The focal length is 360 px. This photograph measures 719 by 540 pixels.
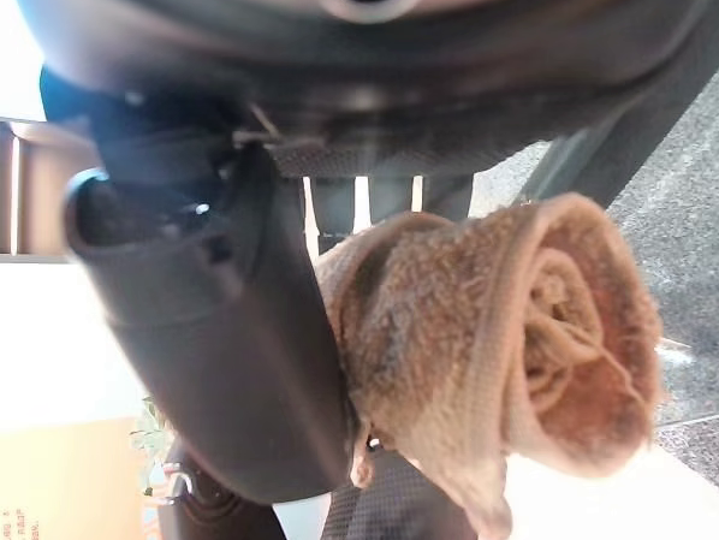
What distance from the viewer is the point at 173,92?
0.157 feet

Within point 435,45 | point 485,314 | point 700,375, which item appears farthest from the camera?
point 700,375

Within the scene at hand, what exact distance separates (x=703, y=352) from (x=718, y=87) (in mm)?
353

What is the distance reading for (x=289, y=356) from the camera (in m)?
0.07

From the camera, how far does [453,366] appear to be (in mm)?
72

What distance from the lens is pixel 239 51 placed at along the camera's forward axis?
1.76 inches

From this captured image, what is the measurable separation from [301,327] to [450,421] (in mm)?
36

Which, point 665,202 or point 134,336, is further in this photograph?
point 665,202

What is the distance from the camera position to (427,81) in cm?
4.9

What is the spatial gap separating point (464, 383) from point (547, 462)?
2.3 centimetres

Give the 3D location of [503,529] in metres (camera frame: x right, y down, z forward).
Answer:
(0.031, 0.056, 0.078)

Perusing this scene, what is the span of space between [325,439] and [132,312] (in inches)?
1.84

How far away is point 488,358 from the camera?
6.9 cm

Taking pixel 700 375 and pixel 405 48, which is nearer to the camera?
pixel 405 48

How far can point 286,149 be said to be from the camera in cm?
6.0

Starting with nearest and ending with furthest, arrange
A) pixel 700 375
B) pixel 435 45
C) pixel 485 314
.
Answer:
pixel 435 45
pixel 485 314
pixel 700 375

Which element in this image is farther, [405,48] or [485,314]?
[485,314]

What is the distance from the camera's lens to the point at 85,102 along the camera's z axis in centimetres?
4.7

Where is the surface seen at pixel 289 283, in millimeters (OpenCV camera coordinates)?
(-12, 2, 62)

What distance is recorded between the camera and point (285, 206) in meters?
0.06

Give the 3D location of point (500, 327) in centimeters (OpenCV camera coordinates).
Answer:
(2.7, 1.1, 6.9)

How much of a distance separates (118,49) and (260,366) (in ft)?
0.16

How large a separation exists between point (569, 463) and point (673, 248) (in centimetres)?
61.9
